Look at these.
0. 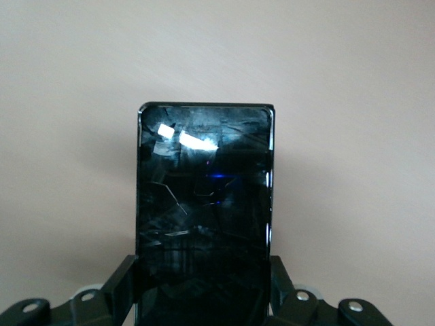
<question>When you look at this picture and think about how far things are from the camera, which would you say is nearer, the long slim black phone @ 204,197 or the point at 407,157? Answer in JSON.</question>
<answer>{"estimate": "long slim black phone @ 204,197"}</answer>
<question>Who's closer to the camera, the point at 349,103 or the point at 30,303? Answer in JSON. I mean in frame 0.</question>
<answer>{"estimate": "point at 30,303"}</answer>
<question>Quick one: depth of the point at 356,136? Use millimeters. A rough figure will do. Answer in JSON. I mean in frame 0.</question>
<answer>{"estimate_mm": 197}</answer>
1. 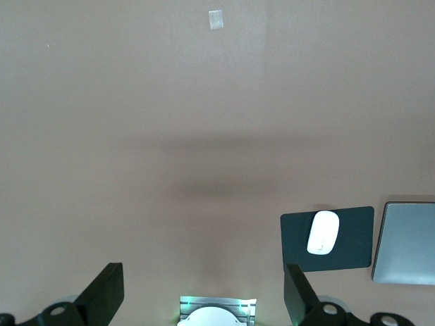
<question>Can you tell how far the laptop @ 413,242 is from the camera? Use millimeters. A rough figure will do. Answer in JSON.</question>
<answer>{"estimate_mm": 600}</answer>
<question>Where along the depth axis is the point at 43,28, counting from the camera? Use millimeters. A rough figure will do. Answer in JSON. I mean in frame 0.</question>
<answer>{"estimate_mm": 182}</answer>
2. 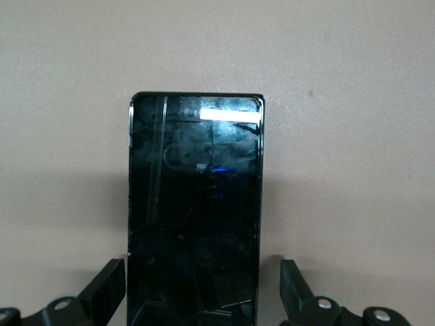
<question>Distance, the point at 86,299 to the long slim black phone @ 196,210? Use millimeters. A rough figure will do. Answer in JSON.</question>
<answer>{"estimate_mm": 62}</answer>
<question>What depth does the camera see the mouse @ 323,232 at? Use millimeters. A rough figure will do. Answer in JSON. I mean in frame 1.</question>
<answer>{"estimate_mm": 596}</answer>
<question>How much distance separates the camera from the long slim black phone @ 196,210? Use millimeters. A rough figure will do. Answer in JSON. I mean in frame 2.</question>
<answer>{"estimate_mm": 137}</answer>
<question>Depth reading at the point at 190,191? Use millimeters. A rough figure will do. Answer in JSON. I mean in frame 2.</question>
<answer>{"estimate_mm": 136}</answer>
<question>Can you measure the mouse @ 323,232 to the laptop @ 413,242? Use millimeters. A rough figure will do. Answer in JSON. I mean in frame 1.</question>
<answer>{"estimate_mm": 209}</answer>
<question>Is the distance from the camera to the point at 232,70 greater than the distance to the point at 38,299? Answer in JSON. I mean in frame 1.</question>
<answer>{"estimate": false}</answer>
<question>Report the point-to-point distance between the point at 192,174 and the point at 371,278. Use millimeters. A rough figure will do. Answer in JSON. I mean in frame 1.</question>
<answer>{"estimate_mm": 498}</answer>
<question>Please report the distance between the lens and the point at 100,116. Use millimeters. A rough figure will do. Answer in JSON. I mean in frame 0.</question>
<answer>{"estimate_mm": 193}</answer>
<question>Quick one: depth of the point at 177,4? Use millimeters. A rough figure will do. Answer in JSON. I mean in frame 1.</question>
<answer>{"estimate_mm": 498}</answer>
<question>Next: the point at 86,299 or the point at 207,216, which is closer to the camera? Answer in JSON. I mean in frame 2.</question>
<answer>{"estimate": "point at 86,299"}</answer>
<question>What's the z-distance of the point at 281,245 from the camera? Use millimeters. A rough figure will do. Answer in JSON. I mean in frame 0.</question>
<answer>{"estimate_mm": 211}</answer>
